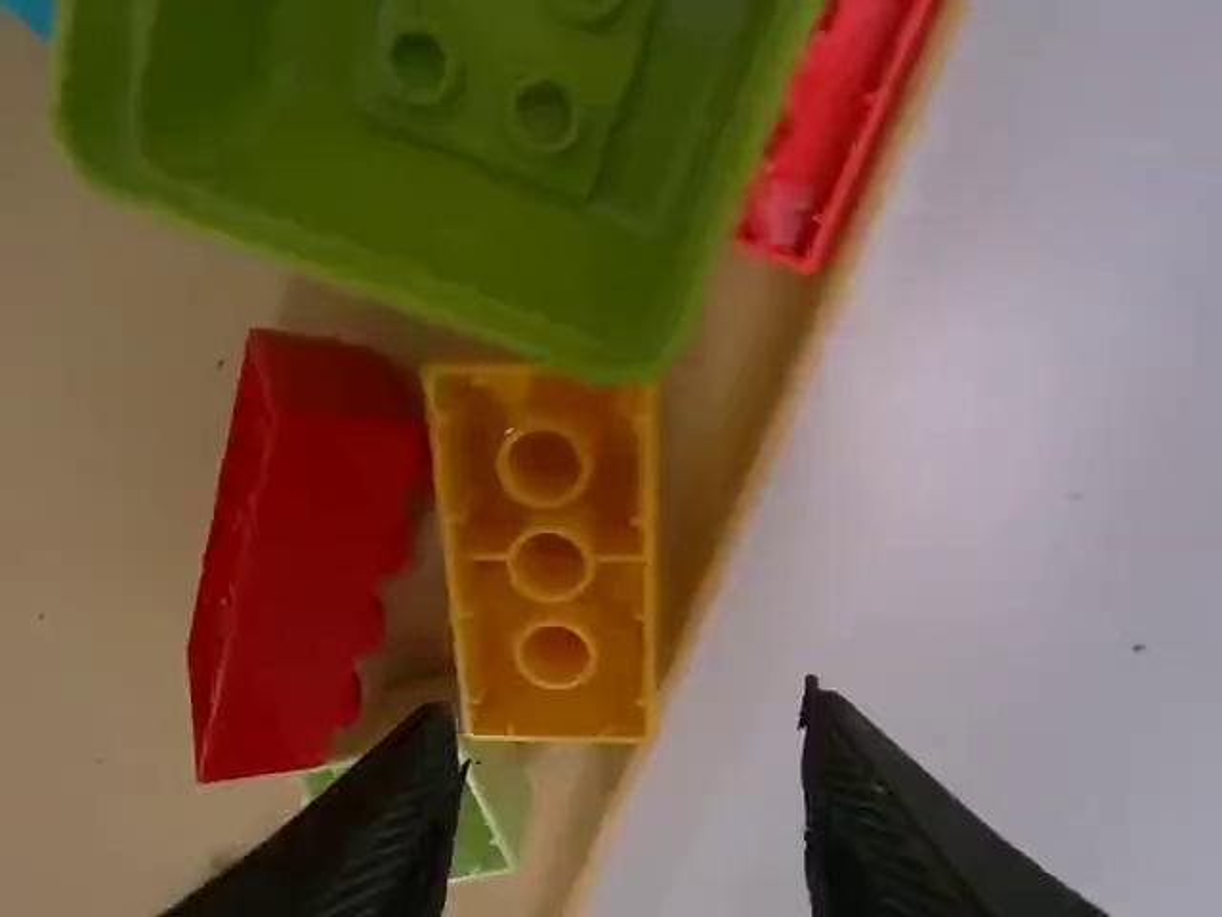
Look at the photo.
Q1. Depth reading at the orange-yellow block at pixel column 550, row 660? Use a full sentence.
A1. By my estimate, the orange-yellow block at pixel column 550, row 660 is 12.2 cm from the camera.

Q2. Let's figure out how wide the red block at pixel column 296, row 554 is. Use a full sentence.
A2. A grasp on the red block at pixel column 296, row 554 requires a jaw opening of about 2.7 cm.

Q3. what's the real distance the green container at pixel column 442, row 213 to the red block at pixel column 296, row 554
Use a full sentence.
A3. The straight-line distance between the green container at pixel column 442, row 213 and the red block at pixel column 296, row 554 is 5.5 cm.

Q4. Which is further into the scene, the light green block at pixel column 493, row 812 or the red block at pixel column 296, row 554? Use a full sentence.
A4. In terms of distance to the camera, between the light green block at pixel column 493, row 812 and the red block at pixel column 296, row 554 the larger belongs to the light green block.

